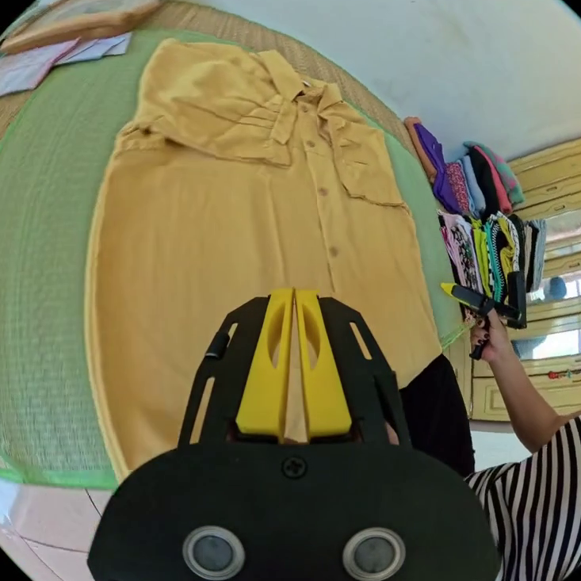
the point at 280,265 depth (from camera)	326 mm.
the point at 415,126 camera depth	936 mm.
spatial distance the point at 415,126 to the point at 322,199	1129 mm.
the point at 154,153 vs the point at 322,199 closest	The point at 154,153.
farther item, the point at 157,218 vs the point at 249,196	The point at 249,196.
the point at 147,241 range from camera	225 mm.
